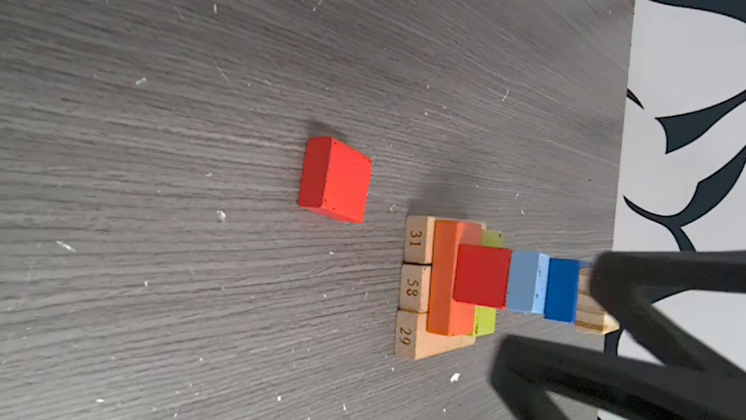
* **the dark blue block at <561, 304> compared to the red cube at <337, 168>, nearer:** the red cube
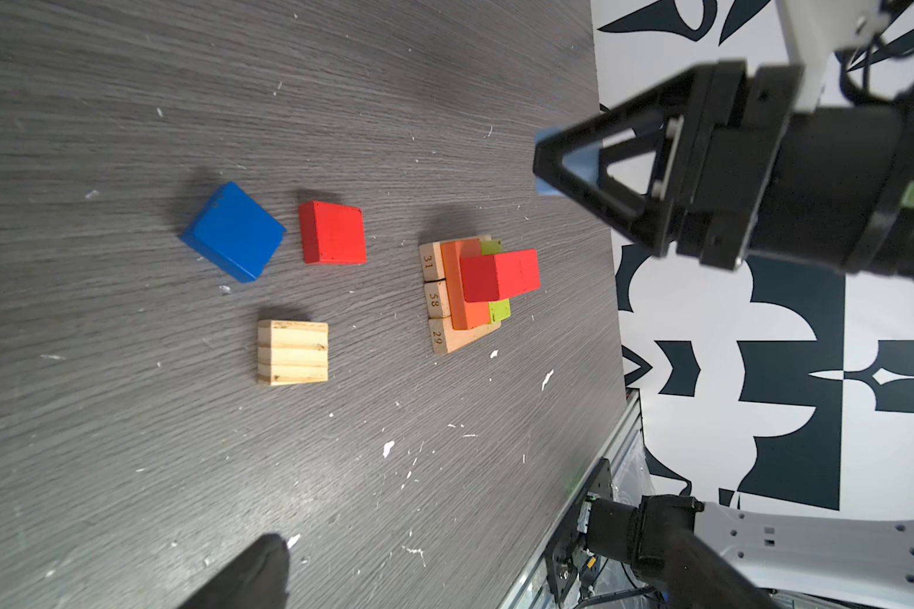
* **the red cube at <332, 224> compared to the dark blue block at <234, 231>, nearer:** the dark blue block
